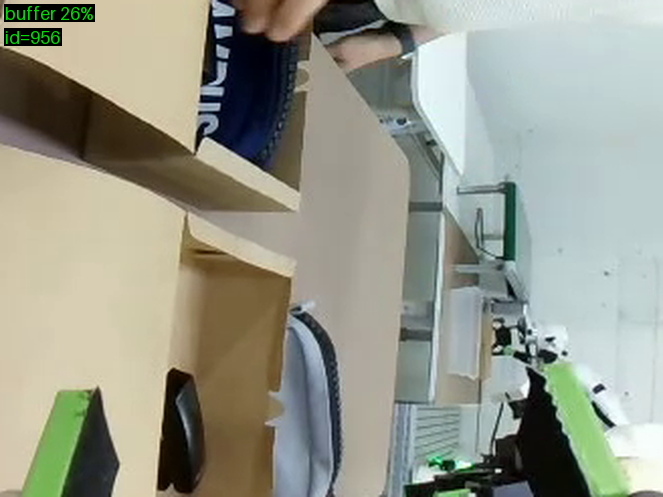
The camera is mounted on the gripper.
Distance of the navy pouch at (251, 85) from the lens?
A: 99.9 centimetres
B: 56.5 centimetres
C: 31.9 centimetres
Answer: B
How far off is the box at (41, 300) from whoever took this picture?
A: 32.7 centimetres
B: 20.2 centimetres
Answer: A
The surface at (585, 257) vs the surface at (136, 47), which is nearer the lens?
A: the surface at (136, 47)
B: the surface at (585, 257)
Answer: A
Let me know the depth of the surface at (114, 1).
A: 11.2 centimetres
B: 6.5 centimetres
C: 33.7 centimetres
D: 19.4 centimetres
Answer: C
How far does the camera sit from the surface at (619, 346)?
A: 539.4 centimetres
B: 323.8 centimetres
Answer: B
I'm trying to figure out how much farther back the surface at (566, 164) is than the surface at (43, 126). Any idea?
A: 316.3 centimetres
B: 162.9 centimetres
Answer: A
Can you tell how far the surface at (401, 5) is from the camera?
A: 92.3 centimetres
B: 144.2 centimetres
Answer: A
